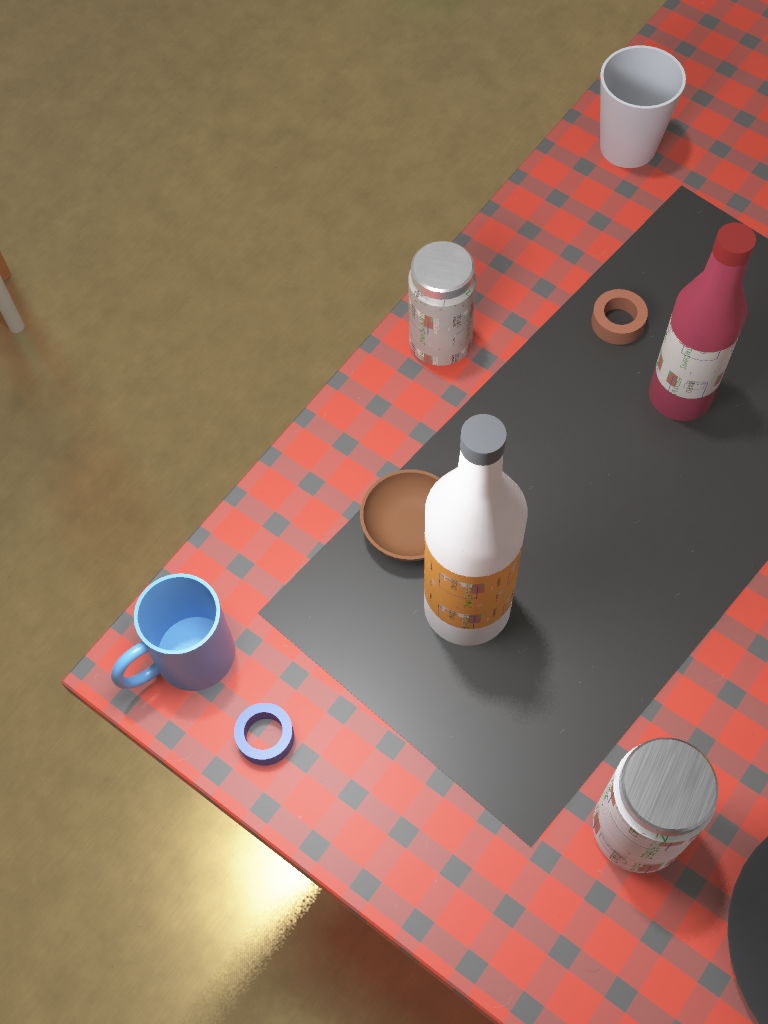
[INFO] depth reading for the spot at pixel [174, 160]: 250 centimetres
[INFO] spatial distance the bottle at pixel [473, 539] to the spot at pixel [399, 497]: 24 centimetres
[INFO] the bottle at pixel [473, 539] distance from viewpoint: 90 centimetres
